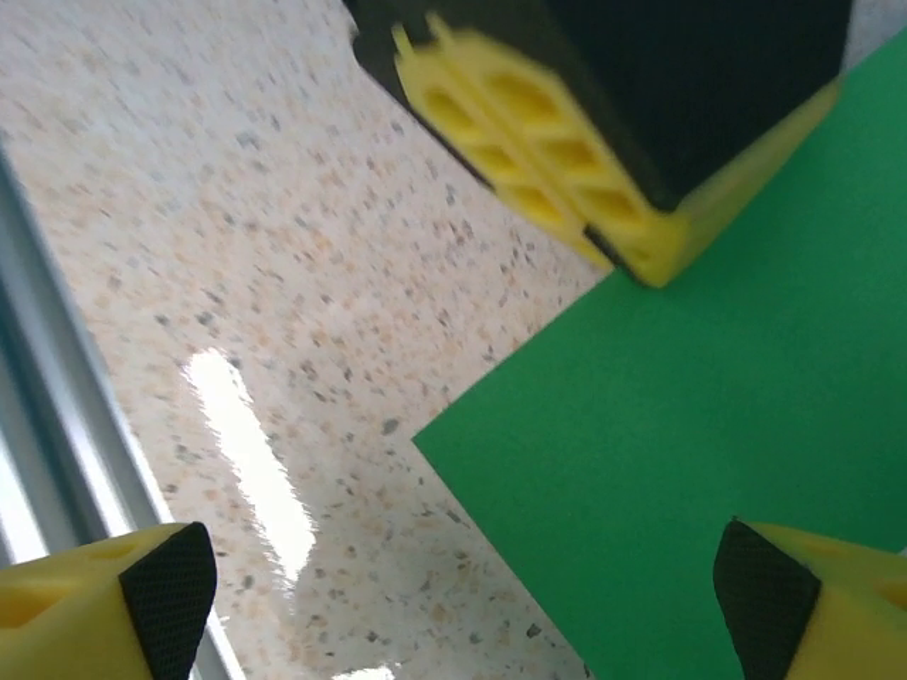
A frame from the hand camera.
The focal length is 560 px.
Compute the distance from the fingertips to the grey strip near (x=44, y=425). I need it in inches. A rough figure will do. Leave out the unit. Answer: 5
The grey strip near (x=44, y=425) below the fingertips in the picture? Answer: no
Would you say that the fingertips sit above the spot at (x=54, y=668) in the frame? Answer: yes
